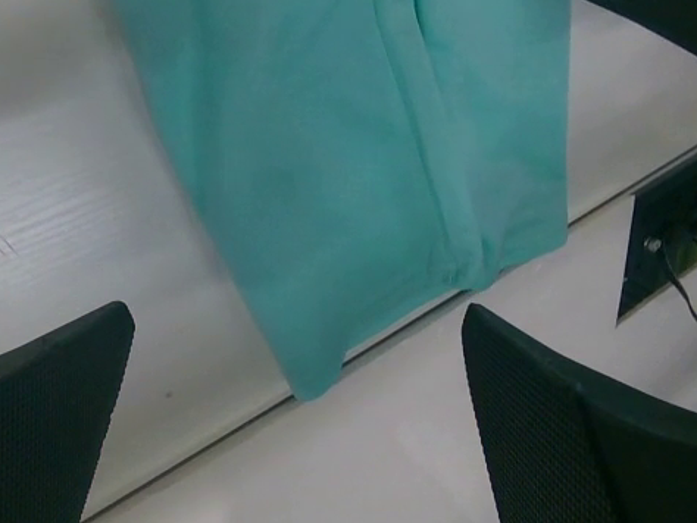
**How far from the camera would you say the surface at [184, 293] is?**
I'd say 25.1 centimetres.

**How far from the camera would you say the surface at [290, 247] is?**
I'd say 27.1 centimetres.

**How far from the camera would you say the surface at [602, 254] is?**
I'd say 42.3 centimetres.

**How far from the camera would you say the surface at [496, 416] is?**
I'd say 12.1 centimetres.

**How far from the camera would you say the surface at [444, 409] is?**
I'd say 39.7 centimetres.

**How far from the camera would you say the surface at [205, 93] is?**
I'd say 21.5 centimetres.

